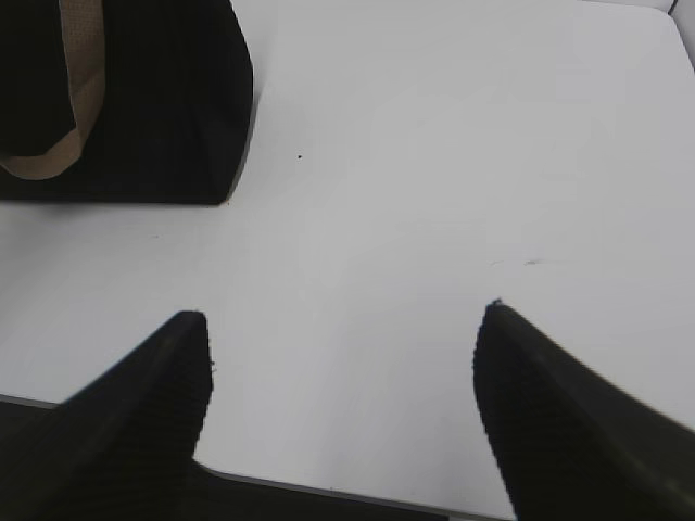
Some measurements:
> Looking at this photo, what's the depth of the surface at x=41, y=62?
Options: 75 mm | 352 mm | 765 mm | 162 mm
352 mm
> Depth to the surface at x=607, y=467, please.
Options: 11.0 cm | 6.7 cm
6.7 cm
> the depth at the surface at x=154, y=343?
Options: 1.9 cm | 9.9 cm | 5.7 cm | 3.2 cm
9.9 cm
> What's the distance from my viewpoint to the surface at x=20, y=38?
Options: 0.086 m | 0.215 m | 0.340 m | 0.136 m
0.340 m
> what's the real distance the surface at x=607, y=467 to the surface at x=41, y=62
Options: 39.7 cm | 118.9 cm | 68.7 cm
39.7 cm
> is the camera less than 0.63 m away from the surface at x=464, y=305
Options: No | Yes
Yes
